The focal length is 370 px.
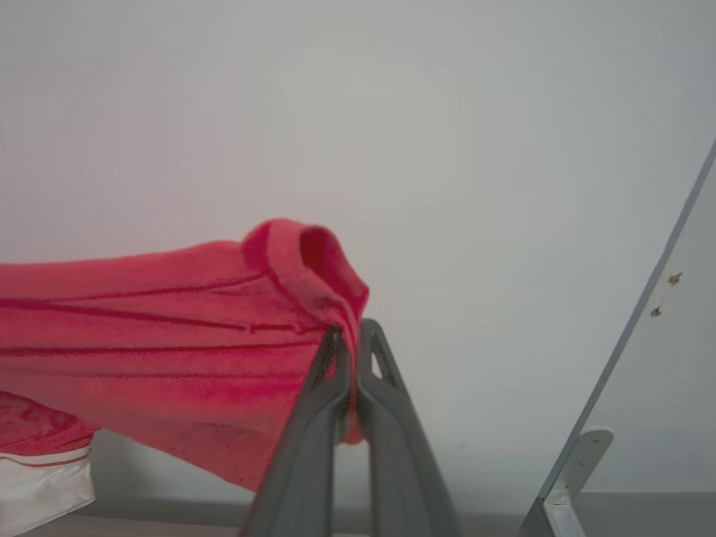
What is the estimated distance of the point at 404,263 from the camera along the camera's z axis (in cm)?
28.1

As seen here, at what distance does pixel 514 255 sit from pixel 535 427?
202 mm

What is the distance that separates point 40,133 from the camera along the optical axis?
0.246 m

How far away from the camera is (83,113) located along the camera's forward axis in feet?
0.811

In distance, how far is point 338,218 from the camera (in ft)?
0.846

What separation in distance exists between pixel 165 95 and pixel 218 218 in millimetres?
96

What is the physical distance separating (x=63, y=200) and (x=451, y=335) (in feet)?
1.010

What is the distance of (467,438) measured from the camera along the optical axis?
0.380 meters

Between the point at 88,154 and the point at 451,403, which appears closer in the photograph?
the point at 88,154

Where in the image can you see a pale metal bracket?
[562,478]

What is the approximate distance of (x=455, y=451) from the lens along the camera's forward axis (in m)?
0.392

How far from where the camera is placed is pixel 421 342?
31.0 cm

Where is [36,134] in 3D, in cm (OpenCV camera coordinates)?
(-23.0, -9.6, 24.6)

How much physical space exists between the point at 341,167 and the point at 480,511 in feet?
1.476

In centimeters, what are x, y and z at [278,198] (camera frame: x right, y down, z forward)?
(-5.7, -5.0, 26.4)

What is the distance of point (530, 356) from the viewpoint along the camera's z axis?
1.083ft
